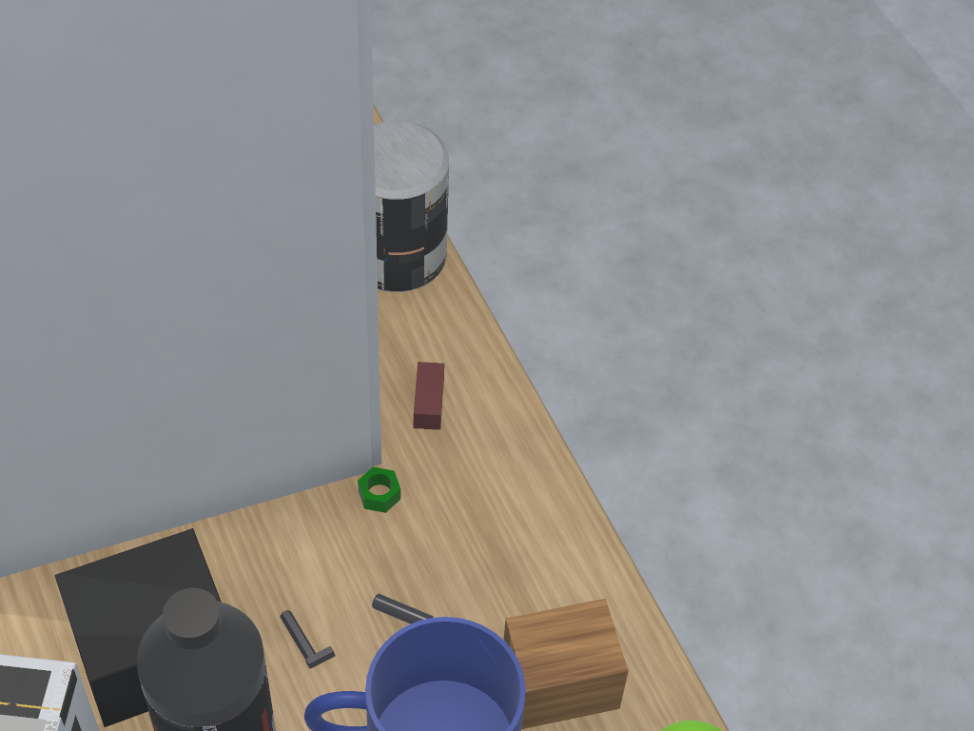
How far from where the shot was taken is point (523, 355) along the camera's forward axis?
197.4 centimetres

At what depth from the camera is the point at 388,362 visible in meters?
1.216

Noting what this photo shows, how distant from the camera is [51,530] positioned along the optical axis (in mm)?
1081

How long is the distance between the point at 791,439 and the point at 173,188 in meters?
1.168

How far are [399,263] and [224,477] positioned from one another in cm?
21.6

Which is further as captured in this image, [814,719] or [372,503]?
[814,719]

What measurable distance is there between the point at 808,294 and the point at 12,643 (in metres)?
1.216

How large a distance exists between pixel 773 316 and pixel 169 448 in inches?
43.72

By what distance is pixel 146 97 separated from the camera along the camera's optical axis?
2.705ft

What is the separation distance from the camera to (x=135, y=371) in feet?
3.234

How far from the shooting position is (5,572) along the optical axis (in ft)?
3.605

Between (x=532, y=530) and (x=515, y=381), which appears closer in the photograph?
(x=532, y=530)

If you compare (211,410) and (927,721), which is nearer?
(211,410)

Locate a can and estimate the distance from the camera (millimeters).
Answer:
(410, 205), 1174 millimeters

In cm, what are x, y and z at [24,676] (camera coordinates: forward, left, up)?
(89.2, 24.2, -16.3)

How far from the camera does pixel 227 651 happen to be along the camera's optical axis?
924mm

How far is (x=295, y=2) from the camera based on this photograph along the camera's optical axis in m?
0.811

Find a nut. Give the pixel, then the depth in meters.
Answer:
(379, 500), 1.131 meters

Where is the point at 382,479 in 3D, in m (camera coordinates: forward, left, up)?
(1.148, 0.070, -0.077)
